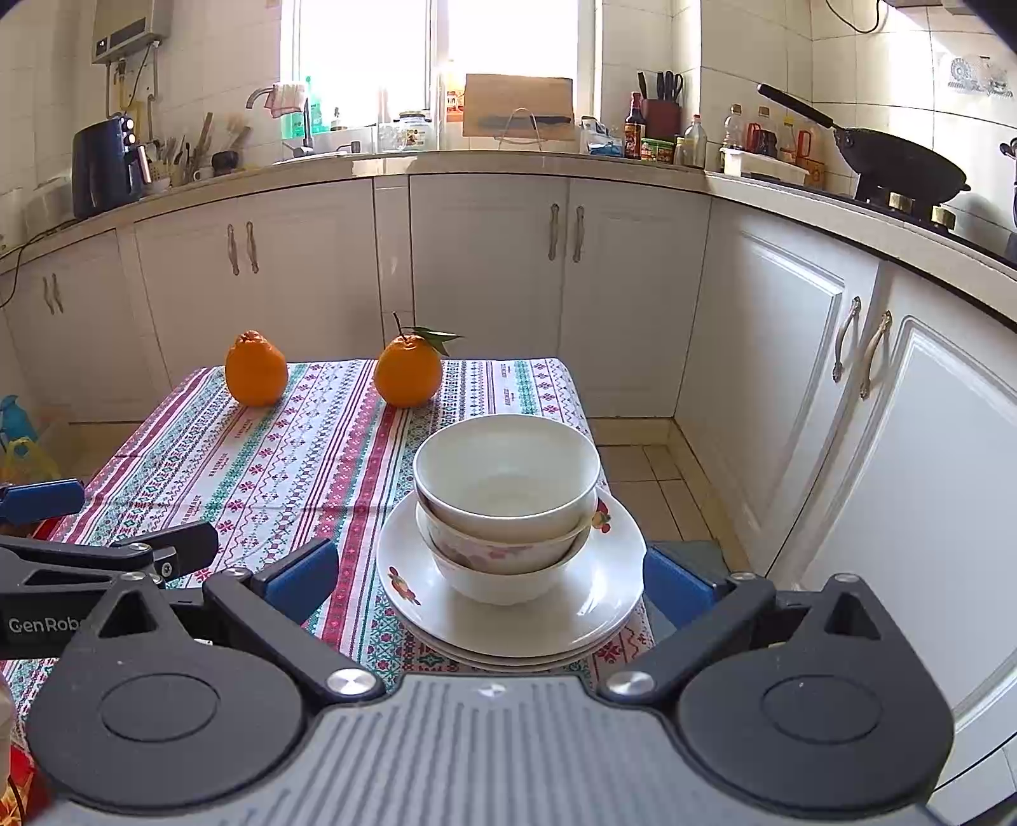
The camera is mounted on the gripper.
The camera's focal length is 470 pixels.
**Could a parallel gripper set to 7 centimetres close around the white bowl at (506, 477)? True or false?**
false

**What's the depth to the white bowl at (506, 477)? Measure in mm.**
~306 millimetres

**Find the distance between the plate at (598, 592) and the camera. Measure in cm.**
~30.0 centimetres

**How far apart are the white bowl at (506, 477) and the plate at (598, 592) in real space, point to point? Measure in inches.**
~3.9 inches

